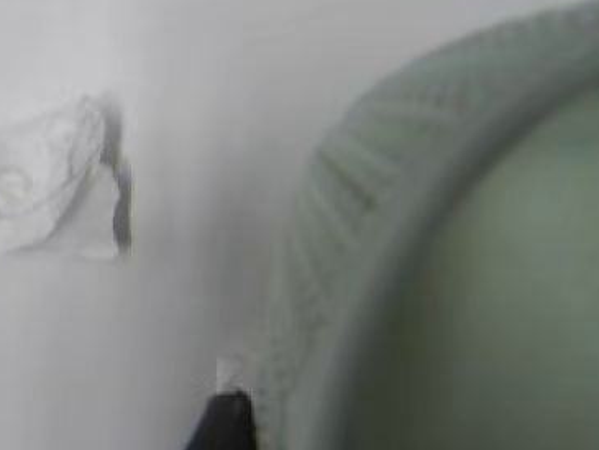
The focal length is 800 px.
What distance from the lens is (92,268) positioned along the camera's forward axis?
227mm

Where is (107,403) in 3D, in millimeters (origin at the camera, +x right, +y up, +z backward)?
(-56, -52, -232)

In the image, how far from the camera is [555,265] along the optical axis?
0.170 m

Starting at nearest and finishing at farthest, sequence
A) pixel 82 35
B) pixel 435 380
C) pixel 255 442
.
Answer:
pixel 255 442 < pixel 435 380 < pixel 82 35

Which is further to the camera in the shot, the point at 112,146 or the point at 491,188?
the point at 112,146

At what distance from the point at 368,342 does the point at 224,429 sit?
0.210 ft

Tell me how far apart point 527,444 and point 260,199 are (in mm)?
101

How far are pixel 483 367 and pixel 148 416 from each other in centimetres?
10.9

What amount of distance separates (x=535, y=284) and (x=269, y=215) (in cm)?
8.8

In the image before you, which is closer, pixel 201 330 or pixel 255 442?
pixel 255 442

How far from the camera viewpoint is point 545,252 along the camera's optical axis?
169mm

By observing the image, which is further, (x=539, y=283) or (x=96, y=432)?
(x=96, y=432)

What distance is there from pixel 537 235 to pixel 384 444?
5.3 centimetres

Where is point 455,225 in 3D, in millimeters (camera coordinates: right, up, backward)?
(32, 0, -167)

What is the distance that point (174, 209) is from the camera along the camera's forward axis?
0.230m

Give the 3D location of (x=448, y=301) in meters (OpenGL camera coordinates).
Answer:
(0.030, -0.016, -0.167)

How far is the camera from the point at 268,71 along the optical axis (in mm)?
230

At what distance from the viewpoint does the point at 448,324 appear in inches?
6.56

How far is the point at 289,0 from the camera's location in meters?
0.229

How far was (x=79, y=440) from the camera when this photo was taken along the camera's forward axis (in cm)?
23.1

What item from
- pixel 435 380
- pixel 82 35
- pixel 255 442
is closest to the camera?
pixel 255 442

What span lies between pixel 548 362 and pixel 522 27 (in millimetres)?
104

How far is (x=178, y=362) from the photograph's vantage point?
23.4cm
